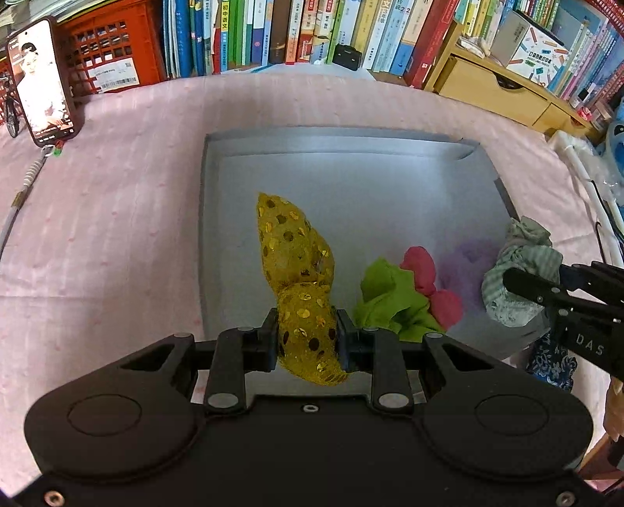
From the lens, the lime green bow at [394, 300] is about 0.164 m away.
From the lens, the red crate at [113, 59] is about 0.235 m away.
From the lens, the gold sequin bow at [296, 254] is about 0.151 m away.
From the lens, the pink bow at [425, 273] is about 0.192 m away.
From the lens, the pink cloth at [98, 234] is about 0.207 m away.
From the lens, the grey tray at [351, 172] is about 0.267 m away.
